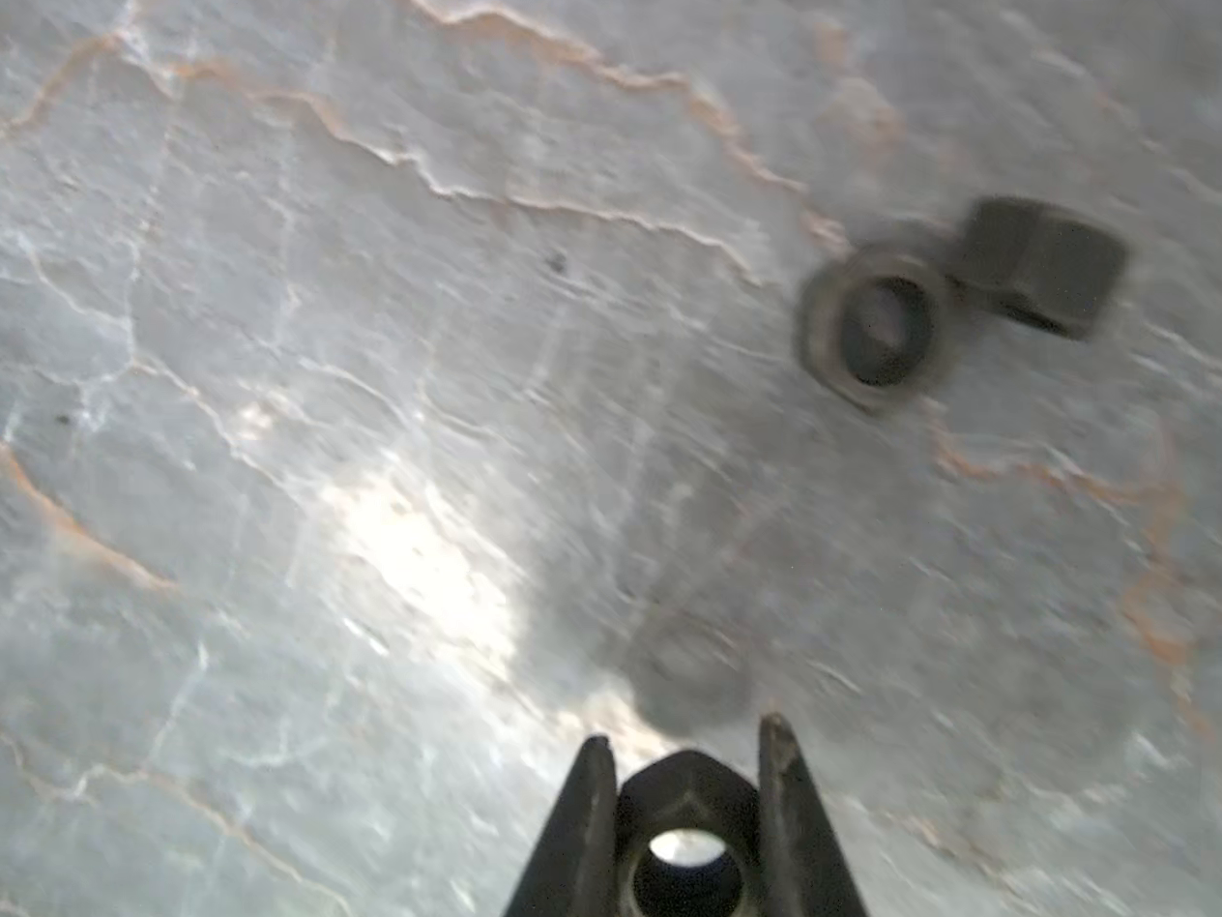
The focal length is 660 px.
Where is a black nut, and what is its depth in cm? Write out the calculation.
Position in the image: (875, 369)
Edges: (799, 324), (946, 332)
Span in pixels = √((946 − 799)² + (332 − 324)²) = 147 px
Actual span ≈ 2.1 cm
Depth = focal length × actual span ÷ span in pixels = 660 × 2.1 ÷ 147 = 9.4 cm
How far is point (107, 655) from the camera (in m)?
0.11
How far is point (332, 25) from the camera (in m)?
0.09
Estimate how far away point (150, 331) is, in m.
0.10
